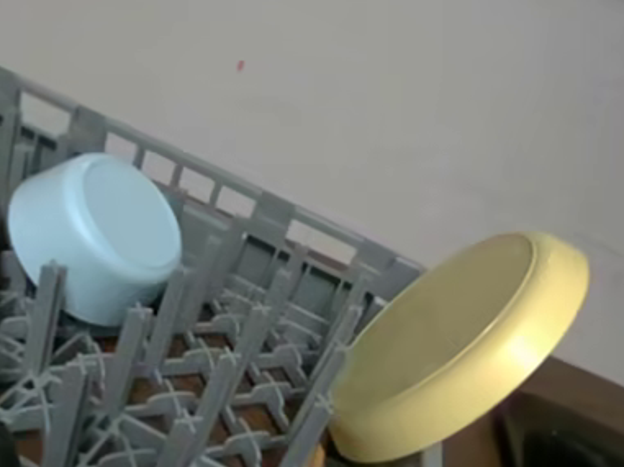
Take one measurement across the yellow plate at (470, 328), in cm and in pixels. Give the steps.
Real span ~ 16.5 cm
Edges: (336, 443), (570, 247)
Apparent span = sqrt((570 - 336)**2 + (443 - 247)**2) = 305 px
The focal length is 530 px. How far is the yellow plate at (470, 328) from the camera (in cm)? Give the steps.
Distance from the camera = focal length * real span / apparent span = 530 * 16.5 / 305 = 28.7 cm
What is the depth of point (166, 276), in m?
0.352
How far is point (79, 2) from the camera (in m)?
0.600
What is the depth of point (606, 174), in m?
0.547
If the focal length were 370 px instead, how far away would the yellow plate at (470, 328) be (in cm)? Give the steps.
Distance from the camera = focal length * real span / apparent span = 370 * 16.5 / 305 = 20.0 cm
